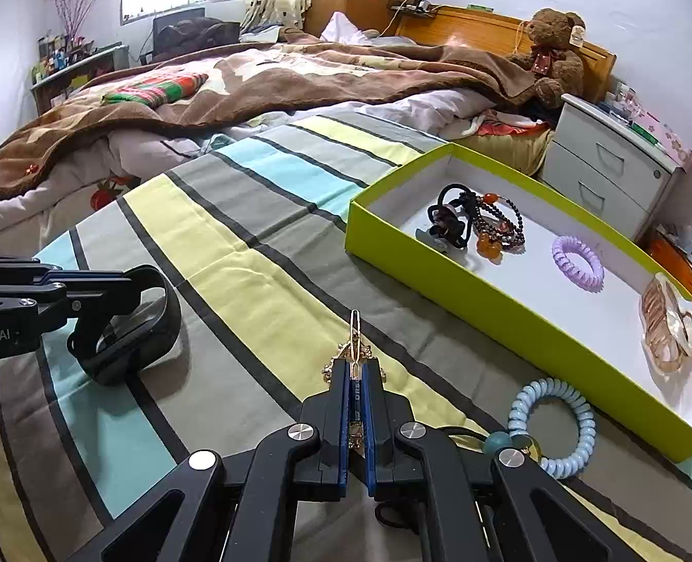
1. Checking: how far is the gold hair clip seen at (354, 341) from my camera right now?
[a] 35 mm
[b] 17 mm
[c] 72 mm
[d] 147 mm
[d]
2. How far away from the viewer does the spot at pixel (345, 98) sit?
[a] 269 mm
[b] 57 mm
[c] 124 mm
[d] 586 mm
[d]
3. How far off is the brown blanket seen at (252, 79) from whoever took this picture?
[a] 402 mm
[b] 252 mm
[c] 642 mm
[c]
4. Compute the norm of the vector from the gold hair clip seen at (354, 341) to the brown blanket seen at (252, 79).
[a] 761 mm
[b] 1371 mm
[a]
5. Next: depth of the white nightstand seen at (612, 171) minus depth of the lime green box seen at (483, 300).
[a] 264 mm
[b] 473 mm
[b]
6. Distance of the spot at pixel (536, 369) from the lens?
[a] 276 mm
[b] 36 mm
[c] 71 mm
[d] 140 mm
[d]
